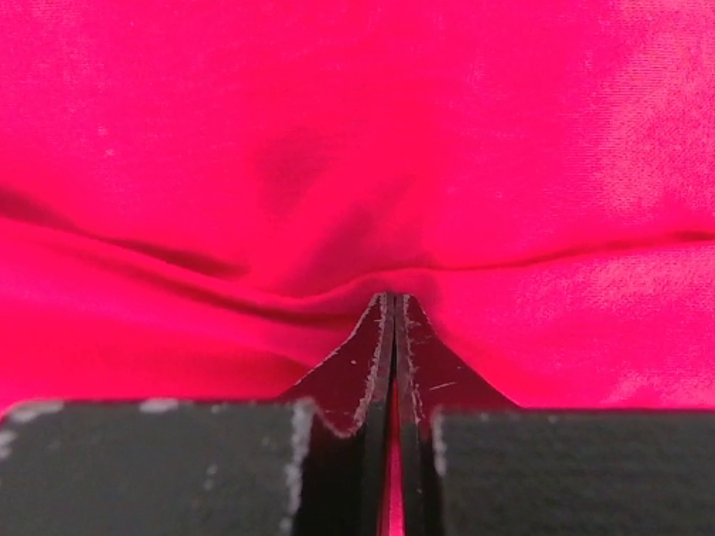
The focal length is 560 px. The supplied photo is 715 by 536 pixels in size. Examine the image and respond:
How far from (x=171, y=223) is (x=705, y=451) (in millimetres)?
144

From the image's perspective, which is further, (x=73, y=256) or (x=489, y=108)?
(x=73, y=256)

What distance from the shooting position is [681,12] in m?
0.125

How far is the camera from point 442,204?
0.144 meters

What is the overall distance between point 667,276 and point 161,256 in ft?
0.450

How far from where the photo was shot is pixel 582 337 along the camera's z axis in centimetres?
14.9

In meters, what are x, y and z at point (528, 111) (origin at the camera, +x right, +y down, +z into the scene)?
(0.043, -0.039, 0.136)

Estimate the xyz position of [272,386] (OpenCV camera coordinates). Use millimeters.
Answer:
(-25, 34, 164)

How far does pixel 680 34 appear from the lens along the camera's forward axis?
12.7 cm

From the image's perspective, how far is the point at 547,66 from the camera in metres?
0.133

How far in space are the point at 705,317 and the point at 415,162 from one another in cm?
8.9

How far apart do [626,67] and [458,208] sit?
54 mm

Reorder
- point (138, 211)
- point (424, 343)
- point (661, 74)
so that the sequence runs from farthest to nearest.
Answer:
point (138, 211)
point (661, 74)
point (424, 343)

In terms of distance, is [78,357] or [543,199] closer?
[543,199]

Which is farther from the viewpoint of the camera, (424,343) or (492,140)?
(492,140)

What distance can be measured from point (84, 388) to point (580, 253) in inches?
5.81

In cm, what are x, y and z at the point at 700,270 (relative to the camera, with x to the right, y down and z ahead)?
(9.0, 0.1, 14.0)

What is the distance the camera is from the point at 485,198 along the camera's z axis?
14.2 centimetres

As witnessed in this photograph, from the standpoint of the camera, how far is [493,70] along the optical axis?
5.31 inches

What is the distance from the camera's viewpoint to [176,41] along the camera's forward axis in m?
0.142

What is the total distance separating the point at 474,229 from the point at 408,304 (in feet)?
0.095

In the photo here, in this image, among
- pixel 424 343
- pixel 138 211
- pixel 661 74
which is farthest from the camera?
pixel 138 211

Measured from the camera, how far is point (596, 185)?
5.40 inches
